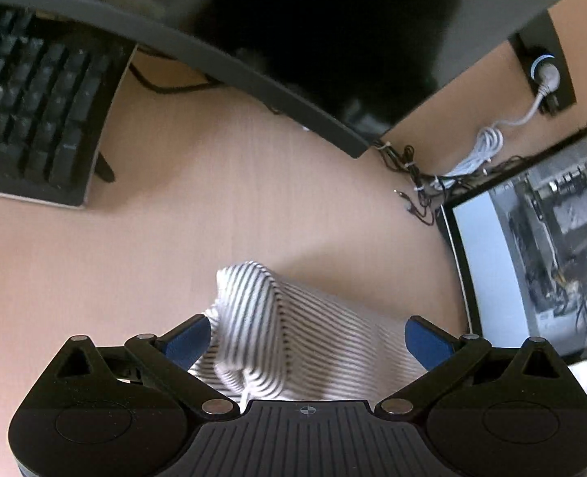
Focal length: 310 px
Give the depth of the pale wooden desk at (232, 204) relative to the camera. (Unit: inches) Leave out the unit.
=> 9.3
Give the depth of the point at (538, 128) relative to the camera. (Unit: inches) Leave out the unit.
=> 15.9
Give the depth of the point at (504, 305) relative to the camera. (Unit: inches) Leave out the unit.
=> 15.2
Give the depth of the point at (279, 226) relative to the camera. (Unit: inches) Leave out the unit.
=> 10.2
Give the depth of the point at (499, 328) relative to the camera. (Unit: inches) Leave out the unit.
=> 14.9
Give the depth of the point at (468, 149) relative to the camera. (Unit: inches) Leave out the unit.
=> 19.2
